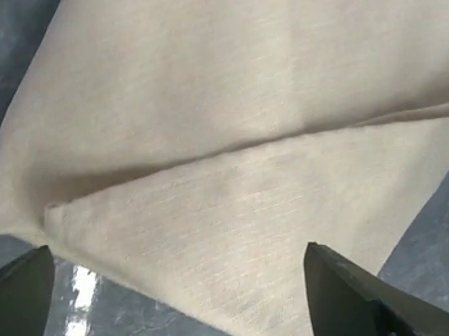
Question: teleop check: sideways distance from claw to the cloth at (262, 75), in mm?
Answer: right by 41 mm

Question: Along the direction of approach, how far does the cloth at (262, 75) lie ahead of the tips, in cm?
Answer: about 12.1 cm

